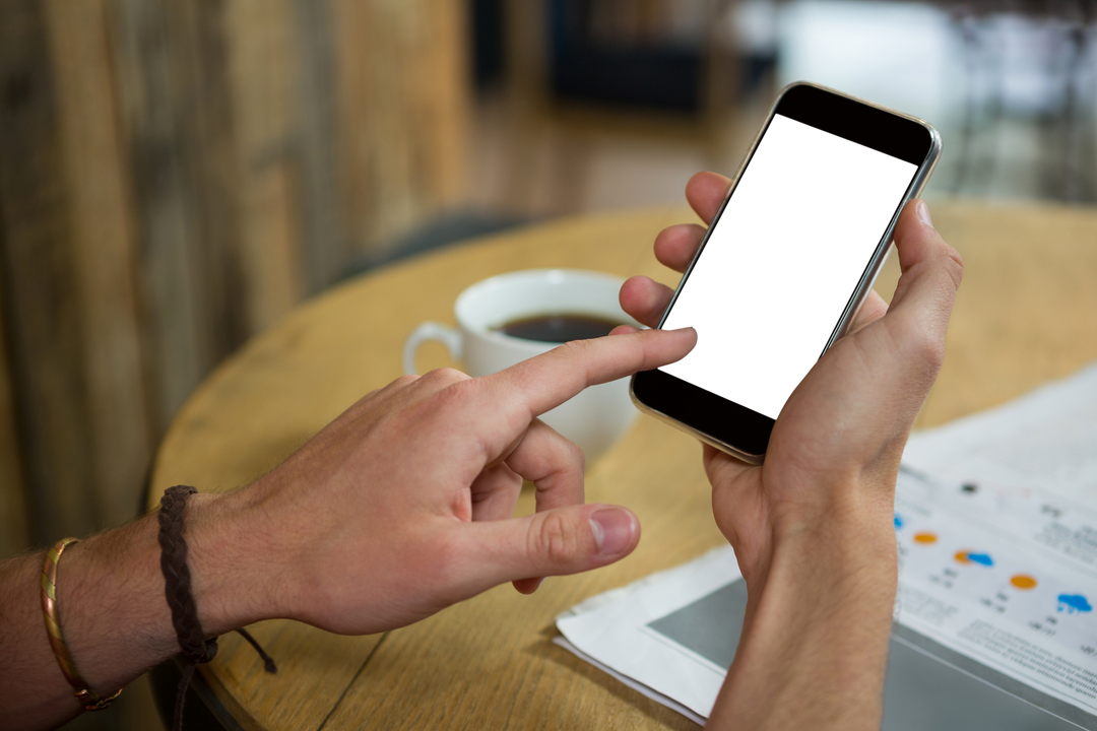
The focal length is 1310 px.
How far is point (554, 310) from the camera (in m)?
0.56
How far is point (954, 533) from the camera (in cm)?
49.5
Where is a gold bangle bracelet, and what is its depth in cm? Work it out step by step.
Location: (58, 637)
Edges: (50, 549), (86, 709)
Span in the image = √((86 - 50)² + (709 - 549)²) = 164 px
Actual span ≈ 5.4 cm
Depth = focal length × actual span / span in the image = 1310 × 5.4 / 164 = 43.1 cm
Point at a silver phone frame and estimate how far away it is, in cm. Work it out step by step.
Location: (862, 285)
Edges: (688, 433), (899, 114)
Span in the image = √((899 - 688)² + (433 - 114)²) = 382 px
Actual span ≈ 13.6 cm
Depth = focal length × actual span / span in the image = 1310 × 13.6 / 382 = 46.6 cm
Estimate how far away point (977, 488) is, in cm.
52.1
